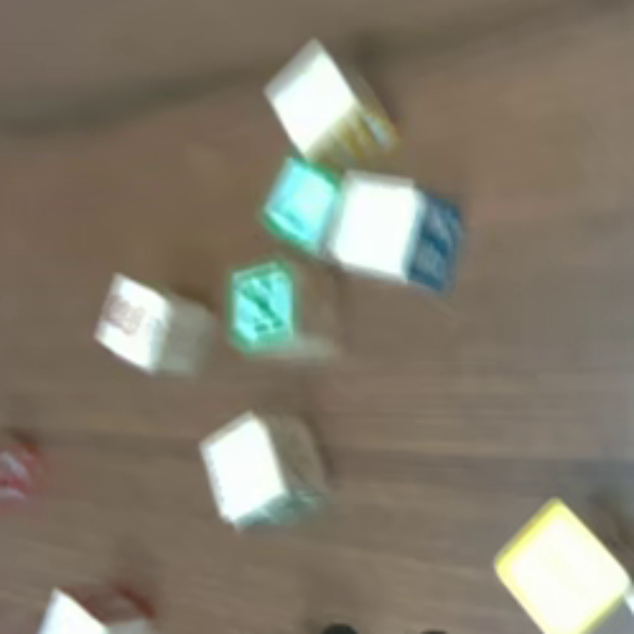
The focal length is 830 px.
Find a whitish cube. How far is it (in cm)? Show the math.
Position in the image: (156, 329)
Edge pixels: (141, 368), (169, 294)
Size in pixels = √((169 − 141)² + (368 − 294)²) = 79 px
True size ≈ 3.3 cm
Distance = focal length × true size ÷ size in pixels = 830 × 3.3 ÷ 79 = 34.7 cm
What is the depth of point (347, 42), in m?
0.341
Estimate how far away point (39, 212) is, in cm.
45.3
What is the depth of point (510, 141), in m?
0.301
